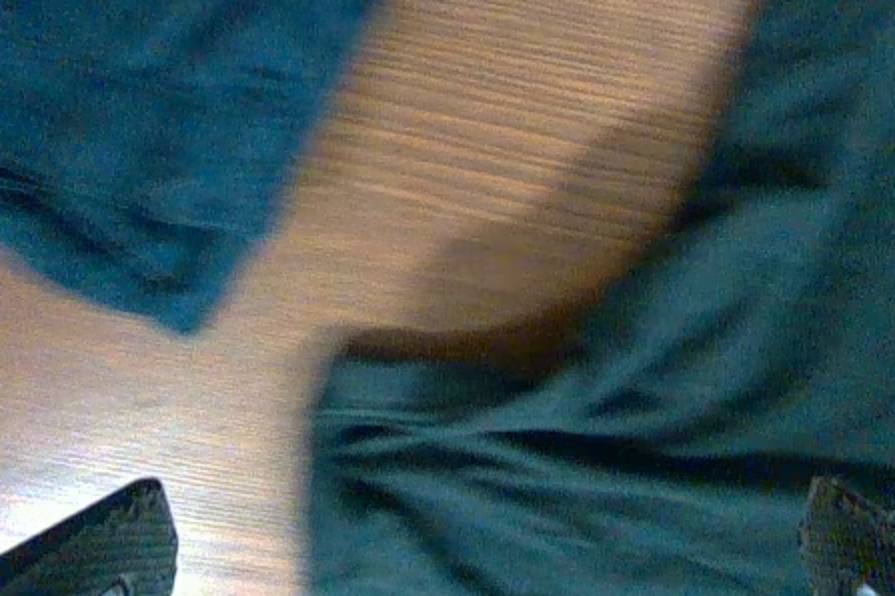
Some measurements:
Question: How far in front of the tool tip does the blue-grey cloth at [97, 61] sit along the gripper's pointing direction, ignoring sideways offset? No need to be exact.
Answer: 0.14 m

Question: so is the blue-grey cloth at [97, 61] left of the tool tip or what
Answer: yes

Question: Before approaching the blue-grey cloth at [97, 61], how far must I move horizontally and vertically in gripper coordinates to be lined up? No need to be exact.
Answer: left: 0.12 m, up: 0.05 m

